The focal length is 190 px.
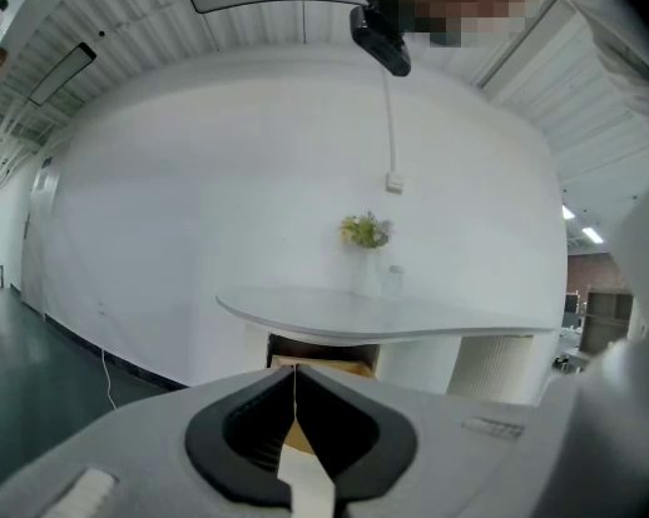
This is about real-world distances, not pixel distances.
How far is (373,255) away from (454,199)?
2.198 ft

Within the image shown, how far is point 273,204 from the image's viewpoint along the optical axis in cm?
91.3

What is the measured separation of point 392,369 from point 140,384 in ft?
5.01

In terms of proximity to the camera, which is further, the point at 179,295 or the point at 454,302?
the point at 454,302

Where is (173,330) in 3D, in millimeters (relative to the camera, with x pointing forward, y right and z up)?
(812, -835, -398)

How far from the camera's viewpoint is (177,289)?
83.6 cm

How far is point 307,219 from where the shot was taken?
0.92m

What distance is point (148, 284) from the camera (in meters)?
0.82

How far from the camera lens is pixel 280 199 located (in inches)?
36.15

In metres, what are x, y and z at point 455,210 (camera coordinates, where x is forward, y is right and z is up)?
(0.995, 0.756, 0.282)

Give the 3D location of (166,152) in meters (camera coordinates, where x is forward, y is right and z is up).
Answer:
(0.909, -1.013, 0.739)

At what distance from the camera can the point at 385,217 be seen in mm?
949

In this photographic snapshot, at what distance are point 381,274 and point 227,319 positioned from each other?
79.3 centimetres

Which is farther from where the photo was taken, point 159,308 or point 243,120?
point 243,120

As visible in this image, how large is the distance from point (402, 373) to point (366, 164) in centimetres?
112.0

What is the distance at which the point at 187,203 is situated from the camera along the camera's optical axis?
2.905 ft

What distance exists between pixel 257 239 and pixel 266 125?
69.9 centimetres

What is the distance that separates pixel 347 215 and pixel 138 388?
1.62 metres

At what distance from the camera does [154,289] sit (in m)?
0.82

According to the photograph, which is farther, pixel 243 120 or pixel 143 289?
pixel 243 120

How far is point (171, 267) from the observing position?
33.25 inches
